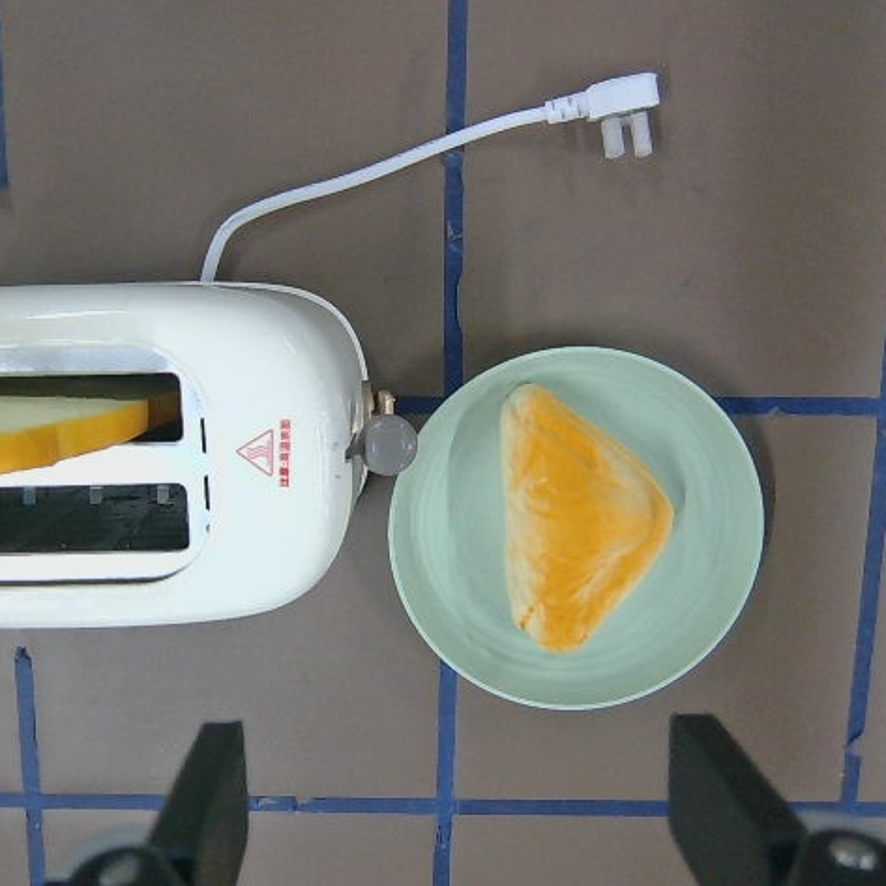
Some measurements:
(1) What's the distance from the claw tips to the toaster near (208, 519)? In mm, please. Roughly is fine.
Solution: Around 185 millimeters.
